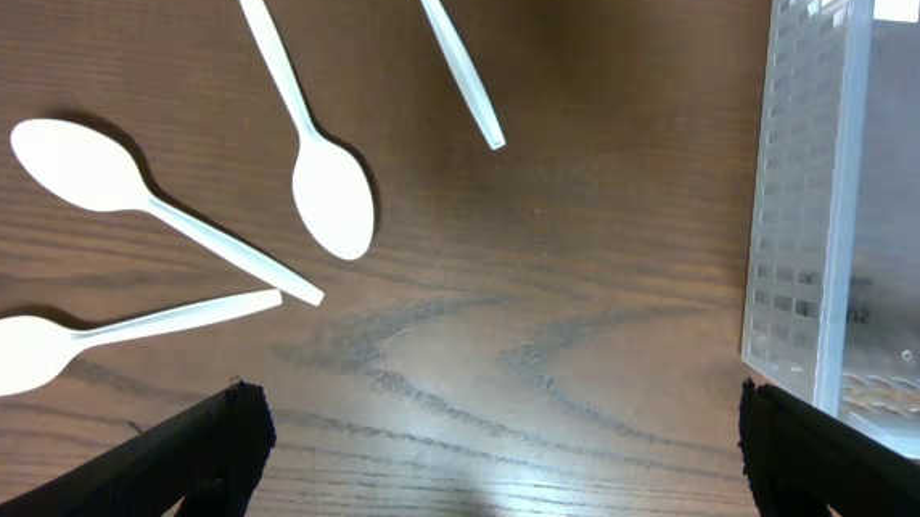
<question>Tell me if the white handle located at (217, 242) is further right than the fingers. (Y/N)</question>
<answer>N.</answer>
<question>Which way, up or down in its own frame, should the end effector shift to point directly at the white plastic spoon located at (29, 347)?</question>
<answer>Down.</answer>
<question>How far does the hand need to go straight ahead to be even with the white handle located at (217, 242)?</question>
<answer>0.171 m.</answer>
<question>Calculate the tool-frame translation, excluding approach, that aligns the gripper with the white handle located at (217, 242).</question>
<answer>0.149 m to the left, 0.055 m down.</answer>
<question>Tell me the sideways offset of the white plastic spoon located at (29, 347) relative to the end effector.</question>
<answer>0.246 m to the left.</answer>
